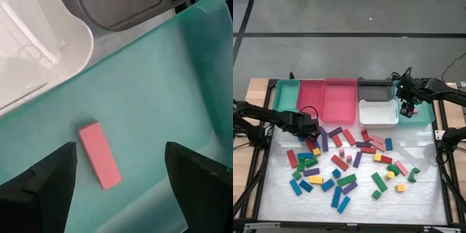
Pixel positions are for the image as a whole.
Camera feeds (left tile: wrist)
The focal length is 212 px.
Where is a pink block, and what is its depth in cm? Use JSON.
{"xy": [100, 155], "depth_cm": 22.7}
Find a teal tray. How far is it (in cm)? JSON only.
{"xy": [177, 90], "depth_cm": 25.7}
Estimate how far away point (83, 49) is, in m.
0.144
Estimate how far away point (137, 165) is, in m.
0.255
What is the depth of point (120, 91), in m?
0.235
